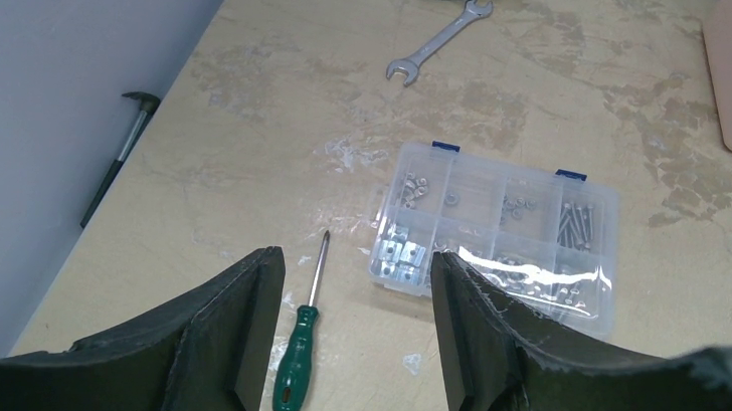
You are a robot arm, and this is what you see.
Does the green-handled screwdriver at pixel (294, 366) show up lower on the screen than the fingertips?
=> yes
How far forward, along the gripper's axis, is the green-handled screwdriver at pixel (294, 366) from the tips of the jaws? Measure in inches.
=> approx. 1.7 inches
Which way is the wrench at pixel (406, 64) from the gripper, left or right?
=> right
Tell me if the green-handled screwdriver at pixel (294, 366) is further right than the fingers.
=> no
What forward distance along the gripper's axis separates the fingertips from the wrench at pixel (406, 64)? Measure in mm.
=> approx. 354 millimeters
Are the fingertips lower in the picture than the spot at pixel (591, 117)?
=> yes
